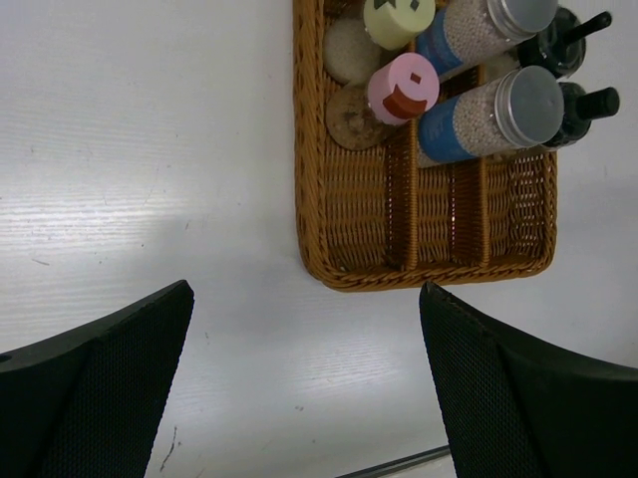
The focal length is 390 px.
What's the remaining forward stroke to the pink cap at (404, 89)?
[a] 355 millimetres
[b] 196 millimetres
b
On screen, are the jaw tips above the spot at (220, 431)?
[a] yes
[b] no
a
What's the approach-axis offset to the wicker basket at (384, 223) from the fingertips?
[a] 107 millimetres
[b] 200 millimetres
b
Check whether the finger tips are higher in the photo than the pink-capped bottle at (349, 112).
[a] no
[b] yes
a
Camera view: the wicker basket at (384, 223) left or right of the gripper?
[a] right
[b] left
a
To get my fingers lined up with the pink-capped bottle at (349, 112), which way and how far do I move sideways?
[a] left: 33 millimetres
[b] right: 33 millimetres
b
